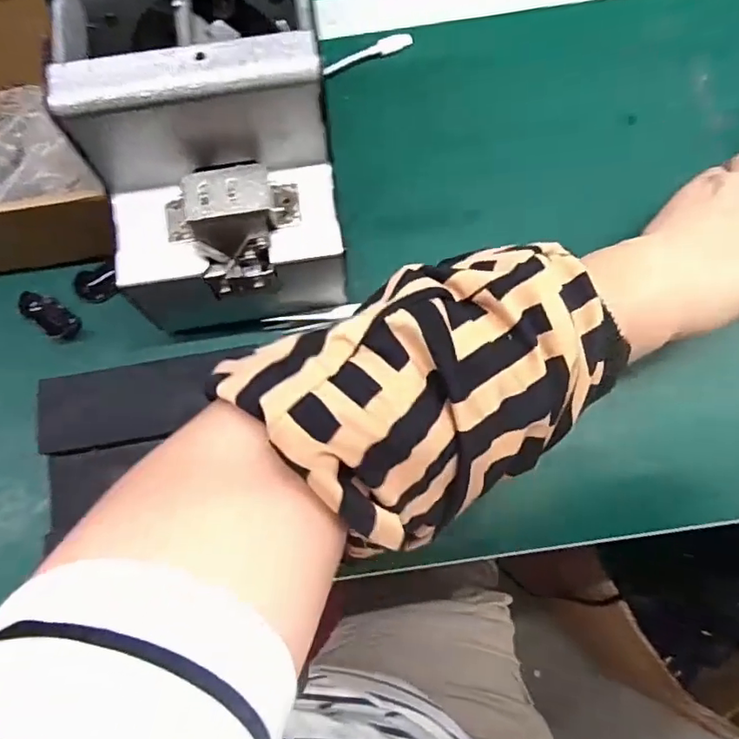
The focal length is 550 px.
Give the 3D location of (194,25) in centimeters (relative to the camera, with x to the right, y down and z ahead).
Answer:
(-9.0, -17.7, 28.3)

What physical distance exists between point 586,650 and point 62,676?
41.60 inches

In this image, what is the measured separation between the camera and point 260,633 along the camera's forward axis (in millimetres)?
137

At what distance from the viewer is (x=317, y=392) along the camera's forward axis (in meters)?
0.160

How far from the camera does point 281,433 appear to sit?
5.94 inches

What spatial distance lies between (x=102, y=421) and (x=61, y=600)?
9.77 inches

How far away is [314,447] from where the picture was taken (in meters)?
0.150

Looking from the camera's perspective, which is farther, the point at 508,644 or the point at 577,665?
the point at 577,665

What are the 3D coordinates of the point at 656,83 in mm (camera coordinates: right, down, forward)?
(219, -219, 436)

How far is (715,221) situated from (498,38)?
0.253 meters

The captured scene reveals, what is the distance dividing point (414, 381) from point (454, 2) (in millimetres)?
417

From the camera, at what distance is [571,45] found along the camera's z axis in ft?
1.468

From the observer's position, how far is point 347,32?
0.427 m

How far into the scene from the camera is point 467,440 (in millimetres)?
191

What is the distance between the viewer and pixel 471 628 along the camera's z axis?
54.2 centimetres

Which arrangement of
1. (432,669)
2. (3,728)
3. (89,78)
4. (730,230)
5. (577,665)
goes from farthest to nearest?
(577,665), (432,669), (730,230), (89,78), (3,728)

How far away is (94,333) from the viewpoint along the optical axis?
38.6 cm

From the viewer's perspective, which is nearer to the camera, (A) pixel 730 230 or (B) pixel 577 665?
(A) pixel 730 230

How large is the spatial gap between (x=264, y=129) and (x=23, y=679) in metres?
0.270

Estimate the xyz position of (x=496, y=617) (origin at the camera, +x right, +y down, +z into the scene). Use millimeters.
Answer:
(130, 257, 564)

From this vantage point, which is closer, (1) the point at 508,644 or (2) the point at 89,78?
(2) the point at 89,78

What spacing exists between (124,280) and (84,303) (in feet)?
0.370

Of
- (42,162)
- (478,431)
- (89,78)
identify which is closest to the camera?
(478,431)
